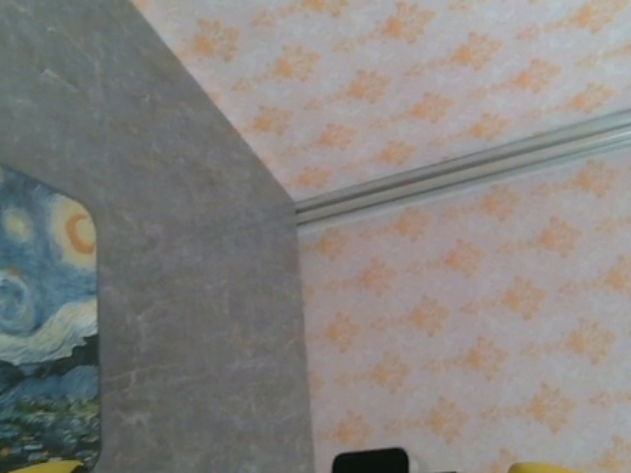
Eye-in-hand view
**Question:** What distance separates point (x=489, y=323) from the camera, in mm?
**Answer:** Depth: 737 mm.

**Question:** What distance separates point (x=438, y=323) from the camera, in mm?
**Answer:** Depth: 760 mm.

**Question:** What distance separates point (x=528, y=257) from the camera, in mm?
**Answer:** Depth: 755 mm.

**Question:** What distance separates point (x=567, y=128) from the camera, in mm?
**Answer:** Depth: 775 mm.

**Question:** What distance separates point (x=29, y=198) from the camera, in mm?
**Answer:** Depth: 234 mm.

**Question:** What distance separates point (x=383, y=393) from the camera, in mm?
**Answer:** Depth: 745 mm.

